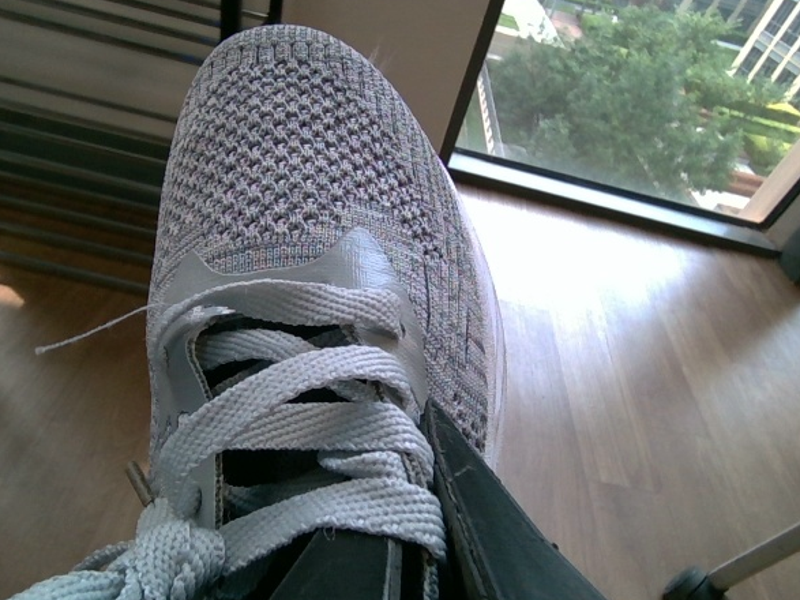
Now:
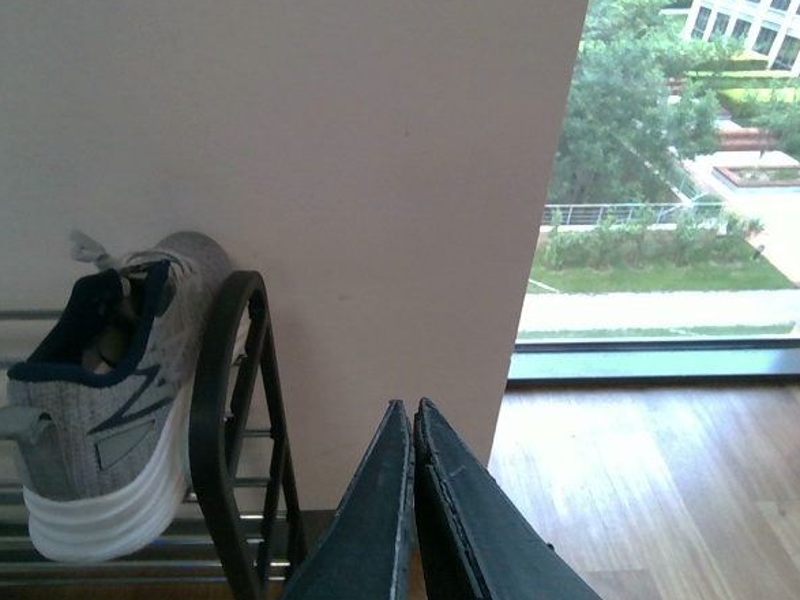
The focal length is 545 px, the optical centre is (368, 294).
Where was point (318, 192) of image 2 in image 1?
hidden
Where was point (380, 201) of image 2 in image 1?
hidden
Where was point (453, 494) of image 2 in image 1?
on the gripper
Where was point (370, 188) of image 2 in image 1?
hidden
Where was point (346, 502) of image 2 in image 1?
on the gripper
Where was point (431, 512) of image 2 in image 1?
on the gripper
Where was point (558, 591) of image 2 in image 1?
on the gripper
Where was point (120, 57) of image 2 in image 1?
out of view
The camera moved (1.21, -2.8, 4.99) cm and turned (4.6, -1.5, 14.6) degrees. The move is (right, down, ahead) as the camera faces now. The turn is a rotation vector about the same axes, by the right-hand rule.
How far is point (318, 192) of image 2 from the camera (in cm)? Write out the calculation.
Same point in image 1: hidden, so can't triangulate
Estimated depth ≈ 42.2 cm
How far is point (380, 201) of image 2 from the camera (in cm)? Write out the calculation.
Same point in image 1: hidden, so can't triangulate
Estimated depth ≈ 43.0 cm
